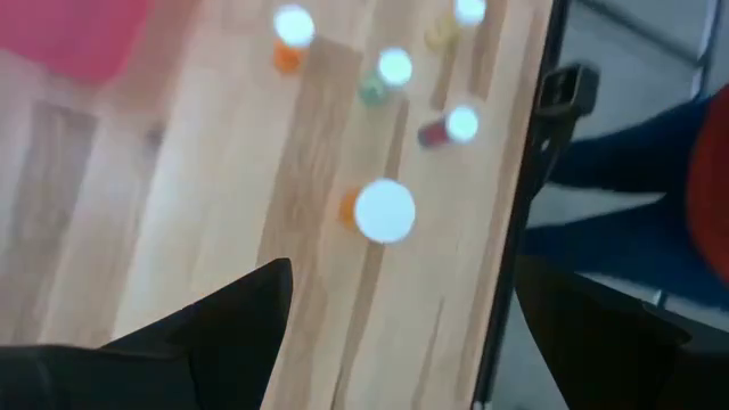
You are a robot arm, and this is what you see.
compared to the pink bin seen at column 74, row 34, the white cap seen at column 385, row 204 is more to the right in this shot.
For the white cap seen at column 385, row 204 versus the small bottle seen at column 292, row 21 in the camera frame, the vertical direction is down.
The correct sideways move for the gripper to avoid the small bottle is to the right.
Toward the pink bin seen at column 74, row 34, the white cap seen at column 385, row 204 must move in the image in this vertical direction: up.
